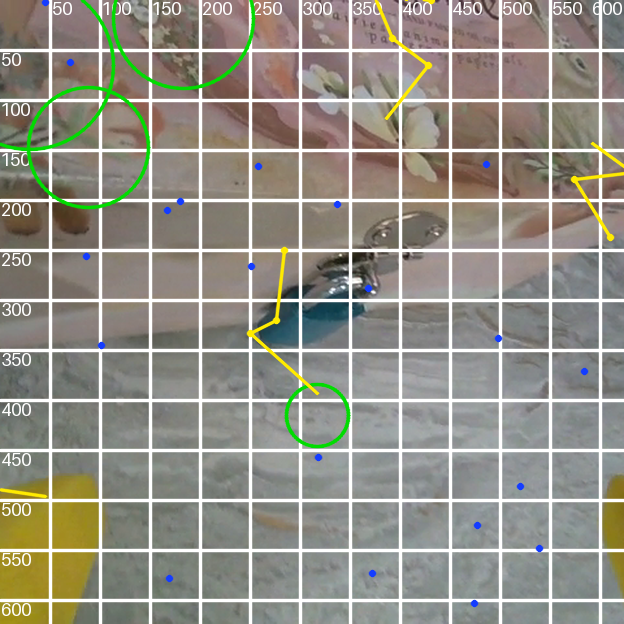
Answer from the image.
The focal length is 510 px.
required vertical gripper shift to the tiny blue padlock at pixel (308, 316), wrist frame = Up by 0.3 inches
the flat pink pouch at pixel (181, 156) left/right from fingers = Left by 1.1 inches
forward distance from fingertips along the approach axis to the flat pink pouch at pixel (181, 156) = 0.8 inches
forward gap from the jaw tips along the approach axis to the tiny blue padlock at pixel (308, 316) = 2.4 inches
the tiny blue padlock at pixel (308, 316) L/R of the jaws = Left
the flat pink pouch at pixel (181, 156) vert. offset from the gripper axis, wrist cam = Up by 2.3 inches
